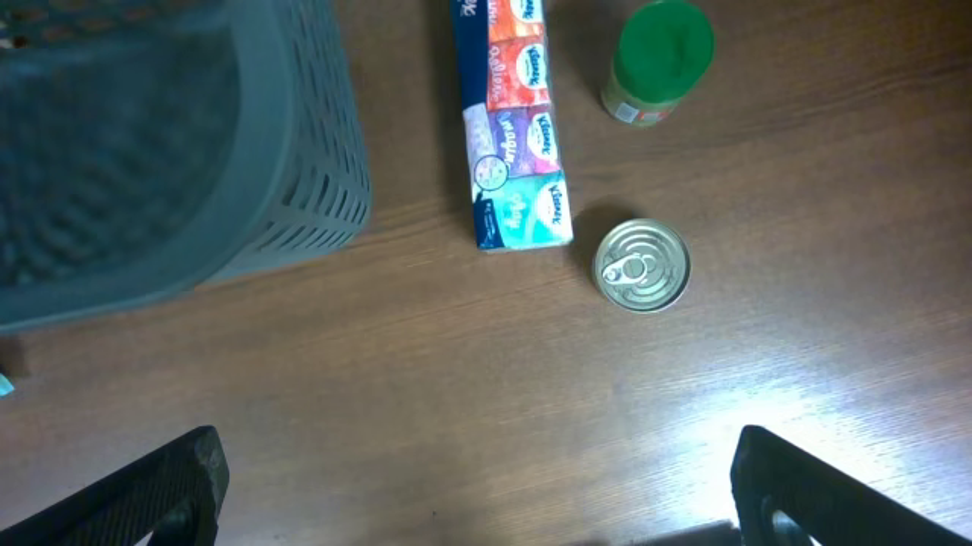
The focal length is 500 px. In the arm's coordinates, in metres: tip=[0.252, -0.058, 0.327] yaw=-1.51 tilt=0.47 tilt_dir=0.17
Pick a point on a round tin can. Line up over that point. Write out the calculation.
Round tin can: pixel (643, 264)
Going straight down, the gripper lands at: (505, 326)
Error right in the image ≈ 0.110 m
Error up in the image ≈ 0.053 m
Image right, in the arm's axes = (cos(yaw), sin(yaw)) = (cos(-1.51), sin(-1.51)) = (0.061, -0.998)
Image up, in the arm's axes = (-sin(yaw), cos(yaw)) = (0.998, 0.061)
Move = error right × image right + error up × image up = 0.110 × (0.061, -0.998) + 0.053 × (0.998, 0.061) = (0.060, -0.107) m
New position = tip + move = (0.252, -0.058) + (0.060, -0.107) = (0.312, -0.165) m
Length of the move = √(0.060² + (-0.107)²) = 0.123 m
Lined up already (within 0.02 m)? 0.123 ≥ 0.02, so no
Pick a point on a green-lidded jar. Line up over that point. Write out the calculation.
Green-lidded jar: pixel (665, 47)
Going straight down, the gripper lands at: (505, 326)
Error right in the image ≈ 0.114 m
Error up in the image ≈ 0.204 m
Image right, in the arm's axes = (cos(yaw), sin(yaw)) = (cos(-1.51), sin(-1.51)) = (0.061, -0.998)
Image up, in the arm's axes = (-sin(yaw), cos(yaw)) = (0.998, 0.061)
Move = error right × image right + error up × image up = 0.114 × (0.061, -0.998) + 0.204 × (0.998, 0.061) = (0.211, -0.101) m
New position = tip + move = (0.252, -0.058) + (0.211, -0.101) = (0.463, -0.159) m
Length of the move = √(0.211² + (-0.101)²) = 0.234 m
Lined up already (within 0.02 m)? 0.234 ≥ 0.02, so no
